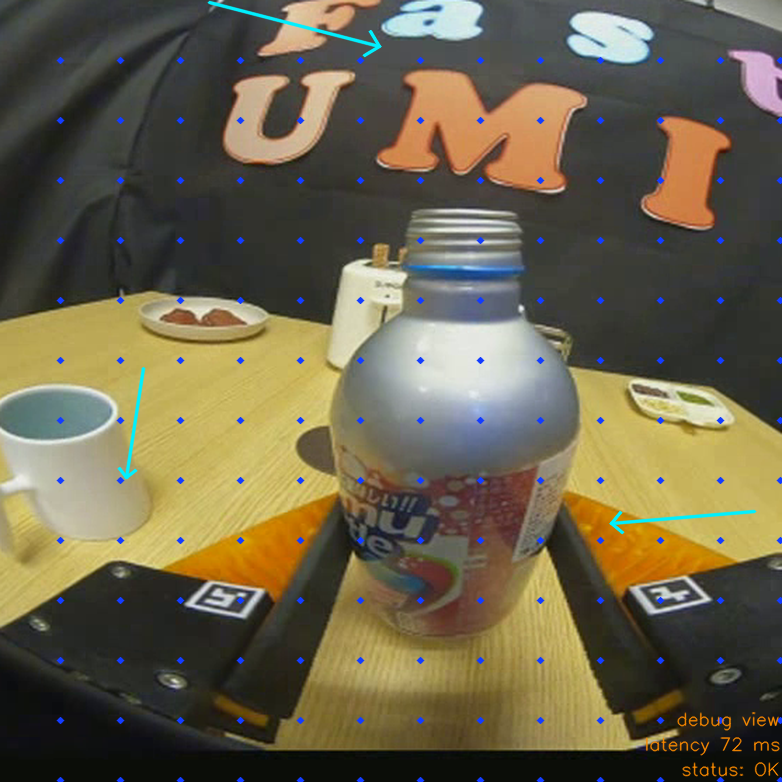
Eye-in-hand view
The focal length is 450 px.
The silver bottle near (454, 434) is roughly 0.062 m across.
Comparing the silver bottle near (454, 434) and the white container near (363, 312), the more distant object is the white container.
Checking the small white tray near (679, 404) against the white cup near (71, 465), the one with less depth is the white cup.
